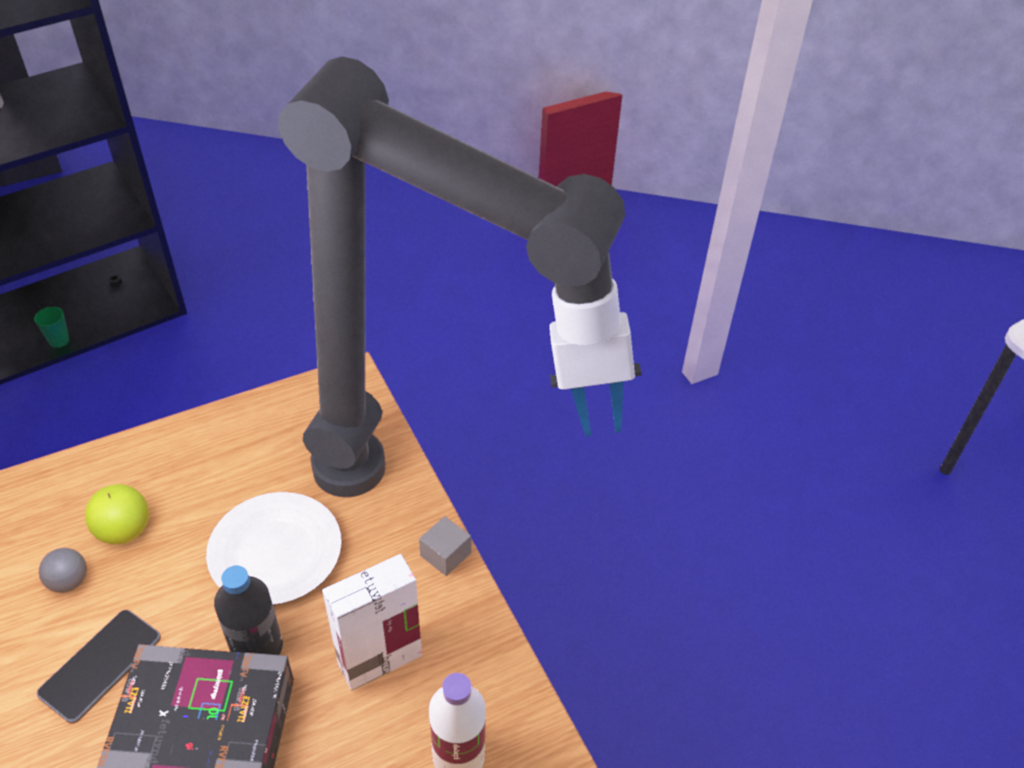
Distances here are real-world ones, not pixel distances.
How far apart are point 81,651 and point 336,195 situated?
655 mm

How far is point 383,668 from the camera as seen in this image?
1.263m

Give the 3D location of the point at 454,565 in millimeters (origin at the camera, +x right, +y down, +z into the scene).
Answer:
(-75, 237, 1371)

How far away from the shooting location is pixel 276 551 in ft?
4.540

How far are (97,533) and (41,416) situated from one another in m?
1.368

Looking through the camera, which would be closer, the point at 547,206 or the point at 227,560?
the point at 547,206

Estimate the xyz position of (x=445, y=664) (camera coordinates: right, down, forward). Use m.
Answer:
(-0.082, 0.344, 1.286)

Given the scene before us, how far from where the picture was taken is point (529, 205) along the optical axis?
102.3cm

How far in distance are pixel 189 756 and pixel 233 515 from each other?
13.84 inches

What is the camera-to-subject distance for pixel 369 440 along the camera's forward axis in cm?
147.4

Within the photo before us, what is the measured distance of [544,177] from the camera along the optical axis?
10.077 ft

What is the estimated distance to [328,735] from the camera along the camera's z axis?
1222 mm

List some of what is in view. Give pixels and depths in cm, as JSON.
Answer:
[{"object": "bottle", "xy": [247, 613], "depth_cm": 119.0}, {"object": "box", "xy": [374, 621], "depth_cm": 117.6}]

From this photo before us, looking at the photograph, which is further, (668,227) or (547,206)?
(668,227)

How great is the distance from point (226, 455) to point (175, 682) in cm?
38.2

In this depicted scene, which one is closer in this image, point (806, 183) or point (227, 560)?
point (227, 560)

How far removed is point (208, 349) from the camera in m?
2.728

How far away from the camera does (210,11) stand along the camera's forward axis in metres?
3.072
